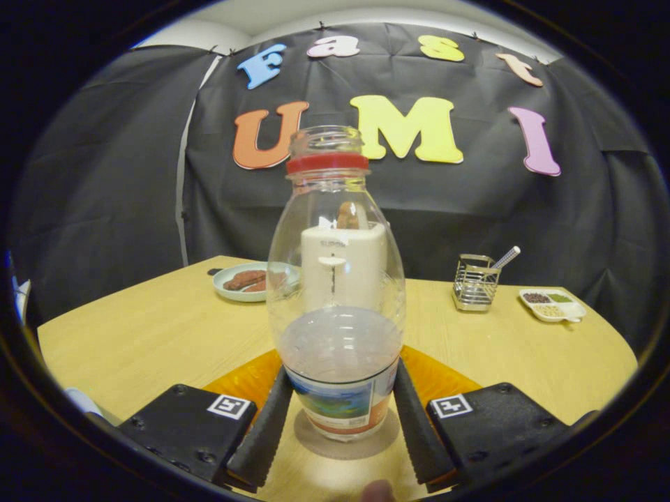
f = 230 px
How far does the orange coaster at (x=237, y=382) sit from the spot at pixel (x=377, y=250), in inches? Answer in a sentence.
I get 3.9 in.

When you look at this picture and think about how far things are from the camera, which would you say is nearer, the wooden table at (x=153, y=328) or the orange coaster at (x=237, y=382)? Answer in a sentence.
The orange coaster is closer.

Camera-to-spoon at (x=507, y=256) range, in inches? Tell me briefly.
Depth: 11.3 in.

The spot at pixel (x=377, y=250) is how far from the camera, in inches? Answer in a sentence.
Its depth is about 3.4 in.

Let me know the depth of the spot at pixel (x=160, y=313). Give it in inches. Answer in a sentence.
The depth is 13.1 in.

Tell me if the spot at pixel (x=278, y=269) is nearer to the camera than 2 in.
No.

